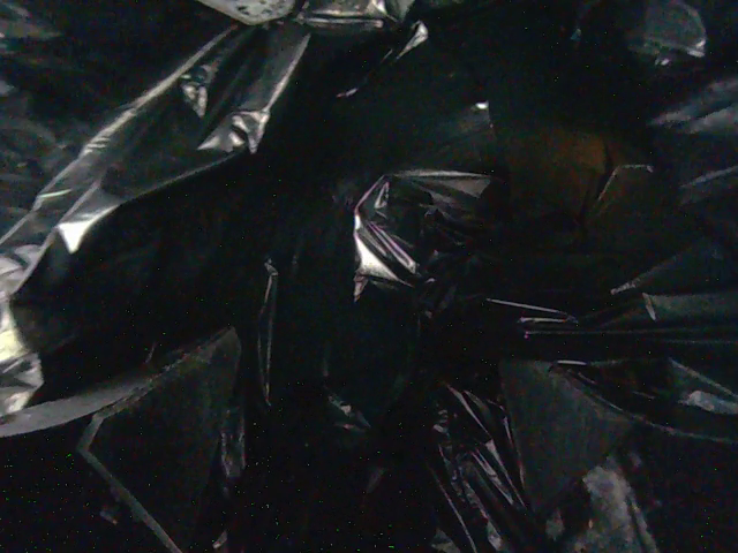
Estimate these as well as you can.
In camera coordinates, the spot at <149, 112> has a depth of 10.2 cm.
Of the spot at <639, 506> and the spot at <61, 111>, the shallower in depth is the spot at <639, 506>.
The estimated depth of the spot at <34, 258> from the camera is 9.1 cm.
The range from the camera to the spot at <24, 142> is 9.4 cm.
